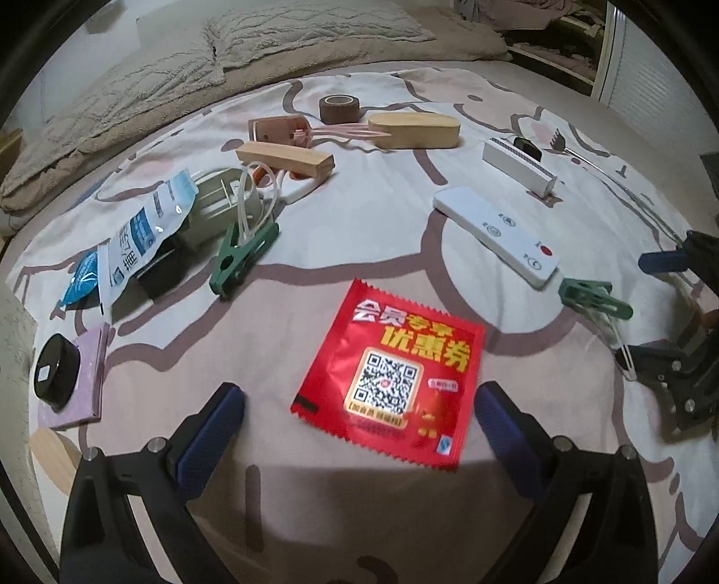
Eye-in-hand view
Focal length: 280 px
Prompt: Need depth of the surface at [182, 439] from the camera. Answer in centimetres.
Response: About 6.6 centimetres.

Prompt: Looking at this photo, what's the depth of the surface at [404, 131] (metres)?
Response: About 0.195 metres.

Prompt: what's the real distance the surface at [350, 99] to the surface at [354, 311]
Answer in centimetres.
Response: About 24.5 centimetres.

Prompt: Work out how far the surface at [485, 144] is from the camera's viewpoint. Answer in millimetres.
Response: About 182 millimetres.

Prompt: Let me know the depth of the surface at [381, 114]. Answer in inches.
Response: About 8.1 inches.

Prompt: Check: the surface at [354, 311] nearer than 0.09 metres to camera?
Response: No.

